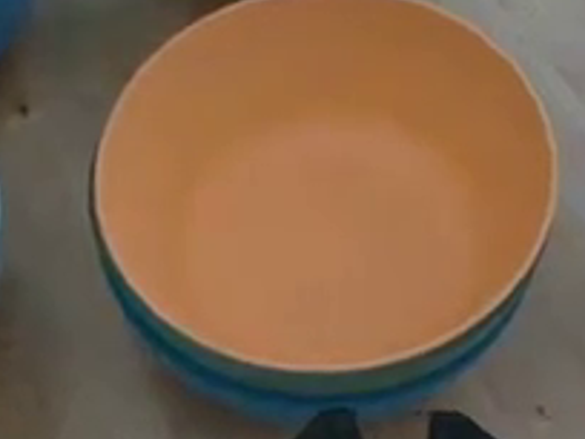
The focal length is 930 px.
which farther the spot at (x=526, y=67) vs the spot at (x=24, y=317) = the spot at (x=526, y=67)
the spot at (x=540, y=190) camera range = 13 in
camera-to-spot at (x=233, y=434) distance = 15 in
